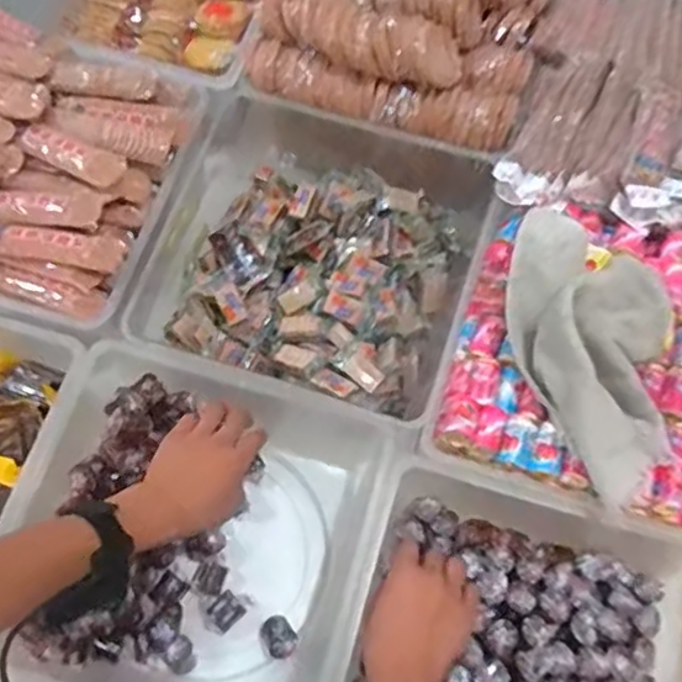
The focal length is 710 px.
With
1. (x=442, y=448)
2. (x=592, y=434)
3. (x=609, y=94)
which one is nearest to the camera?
(x=592, y=434)

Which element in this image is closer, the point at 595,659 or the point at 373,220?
the point at 595,659

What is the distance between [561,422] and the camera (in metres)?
0.587

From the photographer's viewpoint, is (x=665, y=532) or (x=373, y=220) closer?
(x=665, y=532)

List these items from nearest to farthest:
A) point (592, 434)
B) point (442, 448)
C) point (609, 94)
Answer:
1. point (592, 434)
2. point (442, 448)
3. point (609, 94)

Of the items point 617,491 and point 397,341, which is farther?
point 397,341

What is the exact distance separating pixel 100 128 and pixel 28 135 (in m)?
0.069

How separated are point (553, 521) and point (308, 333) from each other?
0.297 metres

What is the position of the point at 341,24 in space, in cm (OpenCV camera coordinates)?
(0.0, -29.8, 68.7)

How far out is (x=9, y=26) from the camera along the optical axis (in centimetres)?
75.0

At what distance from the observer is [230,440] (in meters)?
0.644

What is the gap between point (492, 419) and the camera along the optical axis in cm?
61.3

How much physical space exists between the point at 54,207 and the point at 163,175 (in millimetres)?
111

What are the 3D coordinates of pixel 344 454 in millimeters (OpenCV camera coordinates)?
(4, 116, 718)

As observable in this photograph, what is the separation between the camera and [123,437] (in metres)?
0.660

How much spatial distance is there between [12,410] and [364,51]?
0.483 m

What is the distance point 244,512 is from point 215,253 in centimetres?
27.3

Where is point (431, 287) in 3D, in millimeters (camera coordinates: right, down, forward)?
(93, -54, 745)

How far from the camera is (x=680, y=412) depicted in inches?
24.40

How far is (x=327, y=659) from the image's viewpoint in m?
0.564

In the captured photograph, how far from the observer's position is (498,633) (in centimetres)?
61.8

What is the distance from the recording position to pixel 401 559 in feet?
1.971

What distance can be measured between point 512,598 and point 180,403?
35.7cm
